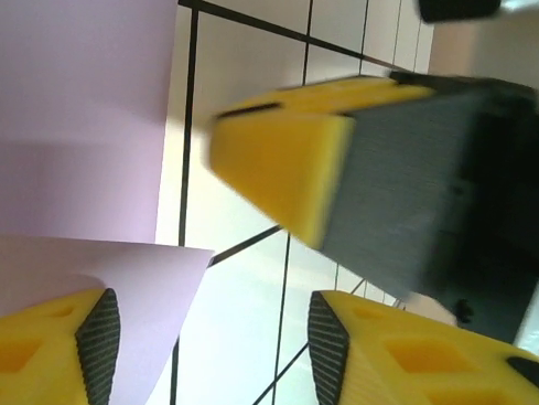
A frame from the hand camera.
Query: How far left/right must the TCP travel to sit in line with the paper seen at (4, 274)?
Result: Left 5.1 cm.
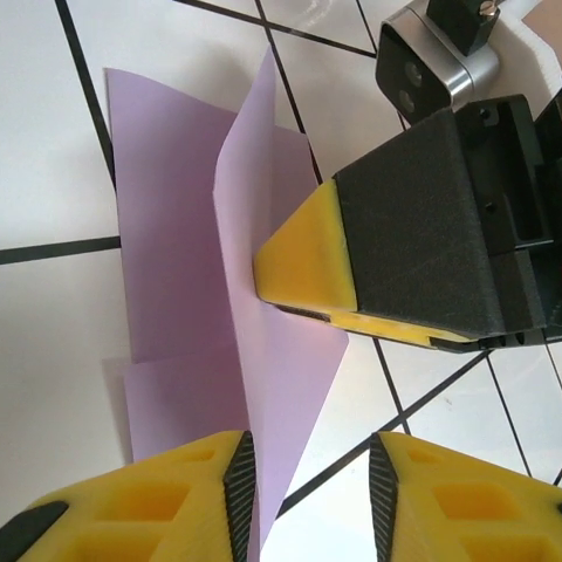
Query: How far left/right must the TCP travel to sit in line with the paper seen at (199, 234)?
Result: Left 4.0 cm.
